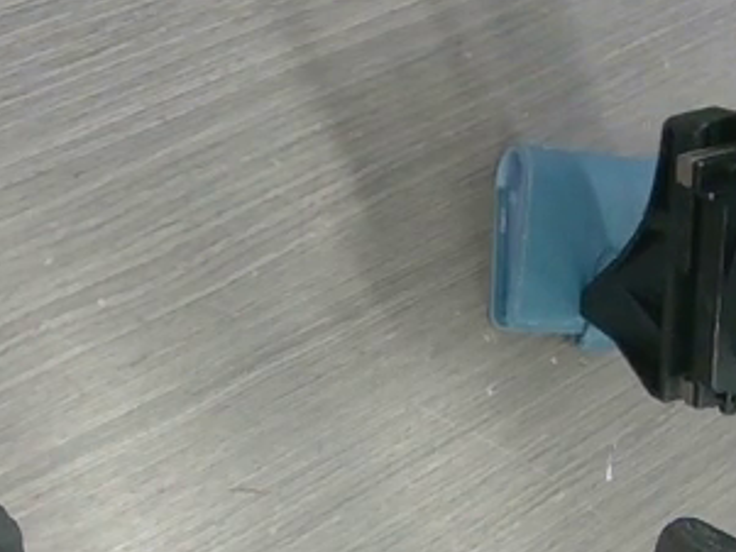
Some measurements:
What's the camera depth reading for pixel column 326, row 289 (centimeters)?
40.8cm.
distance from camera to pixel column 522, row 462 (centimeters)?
44.0cm.
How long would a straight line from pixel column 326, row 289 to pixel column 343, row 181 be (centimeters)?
4.2cm.
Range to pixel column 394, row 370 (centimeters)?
41.8cm.
